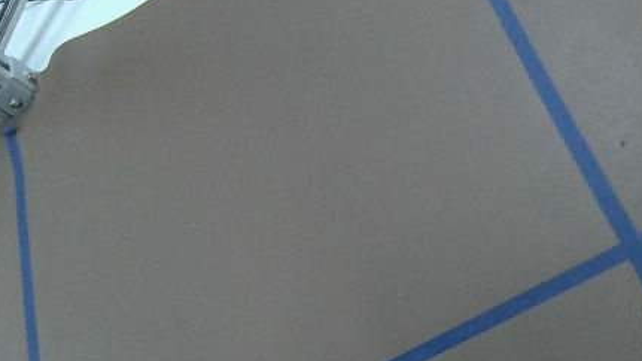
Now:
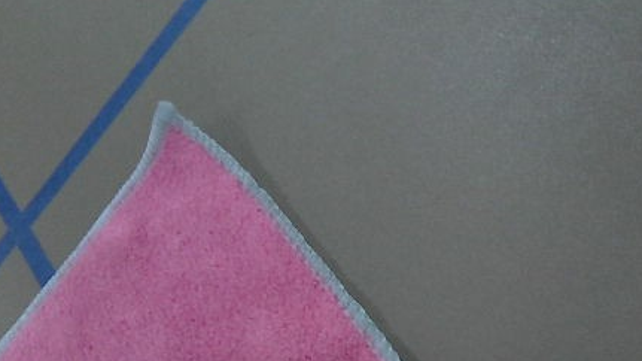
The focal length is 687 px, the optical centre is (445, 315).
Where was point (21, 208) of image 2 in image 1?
out of view
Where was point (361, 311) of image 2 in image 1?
out of view
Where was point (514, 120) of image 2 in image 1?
out of view
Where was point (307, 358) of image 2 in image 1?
out of view
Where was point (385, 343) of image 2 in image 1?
out of view
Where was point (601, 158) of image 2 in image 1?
out of view
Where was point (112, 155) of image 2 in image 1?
out of view
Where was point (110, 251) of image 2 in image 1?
out of view
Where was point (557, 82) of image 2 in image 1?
out of view
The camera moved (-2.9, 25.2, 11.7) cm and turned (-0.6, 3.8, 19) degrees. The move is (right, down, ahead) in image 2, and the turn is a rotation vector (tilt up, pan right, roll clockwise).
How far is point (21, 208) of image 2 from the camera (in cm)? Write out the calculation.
In image 1: out of view, so can't triangulate
Depth by eye ≈ 30.1 cm
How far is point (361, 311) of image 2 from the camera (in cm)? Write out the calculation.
In image 1: out of view, so can't triangulate
Depth by eye ≈ 22.0 cm
